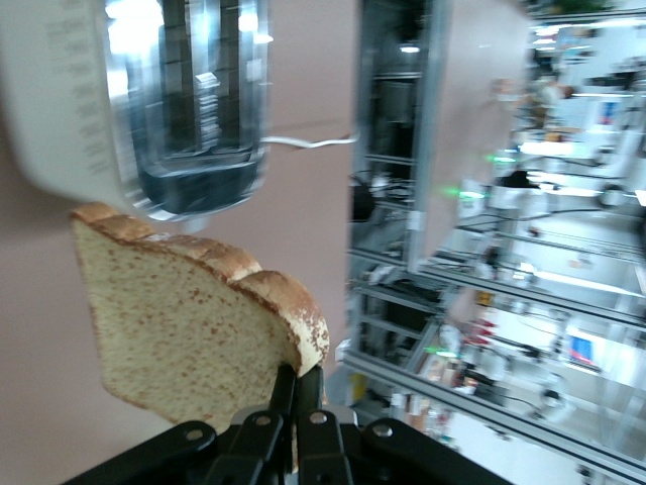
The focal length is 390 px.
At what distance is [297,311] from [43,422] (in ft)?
1.478

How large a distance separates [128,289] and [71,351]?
345 millimetres

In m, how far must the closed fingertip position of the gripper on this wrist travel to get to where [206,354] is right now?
0.043

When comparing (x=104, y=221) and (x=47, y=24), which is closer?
(x=104, y=221)

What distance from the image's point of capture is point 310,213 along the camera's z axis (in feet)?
2.647

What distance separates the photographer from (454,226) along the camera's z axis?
6.663 feet

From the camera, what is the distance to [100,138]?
10.52 inches

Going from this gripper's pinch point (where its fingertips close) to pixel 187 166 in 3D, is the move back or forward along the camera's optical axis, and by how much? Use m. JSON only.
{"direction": "forward", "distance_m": 0.142}

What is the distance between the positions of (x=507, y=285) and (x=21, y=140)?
1540mm

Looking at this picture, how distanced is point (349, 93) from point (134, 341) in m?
0.754

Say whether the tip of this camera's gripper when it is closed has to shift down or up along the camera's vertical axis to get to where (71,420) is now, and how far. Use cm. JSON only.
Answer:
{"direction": "down", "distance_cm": 15.0}

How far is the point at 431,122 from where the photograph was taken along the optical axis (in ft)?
4.563

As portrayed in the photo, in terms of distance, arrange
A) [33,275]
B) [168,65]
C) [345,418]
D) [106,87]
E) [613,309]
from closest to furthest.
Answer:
[345,418] < [106,87] < [168,65] < [33,275] < [613,309]

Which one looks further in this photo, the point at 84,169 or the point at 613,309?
the point at 613,309

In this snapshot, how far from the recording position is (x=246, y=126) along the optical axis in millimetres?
358

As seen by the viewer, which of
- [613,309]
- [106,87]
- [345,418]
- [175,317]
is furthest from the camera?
[613,309]

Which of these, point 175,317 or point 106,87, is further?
point 106,87

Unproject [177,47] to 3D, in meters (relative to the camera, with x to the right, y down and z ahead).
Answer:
(-0.110, -0.145, 0.287)

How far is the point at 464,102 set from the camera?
65.85 inches

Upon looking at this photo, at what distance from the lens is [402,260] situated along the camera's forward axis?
1.692m

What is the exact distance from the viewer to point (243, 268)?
16.3 centimetres

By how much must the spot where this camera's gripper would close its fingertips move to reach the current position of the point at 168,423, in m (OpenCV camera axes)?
(-0.230, 0.215, 0.429)

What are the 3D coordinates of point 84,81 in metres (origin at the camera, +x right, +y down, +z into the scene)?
(-0.162, -0.109, 0.259)

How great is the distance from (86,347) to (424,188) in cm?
127.5

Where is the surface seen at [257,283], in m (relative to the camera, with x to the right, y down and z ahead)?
(-0.026, 0.015, 0.153)

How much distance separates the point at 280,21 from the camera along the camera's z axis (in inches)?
24.03

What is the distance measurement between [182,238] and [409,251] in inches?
59.24
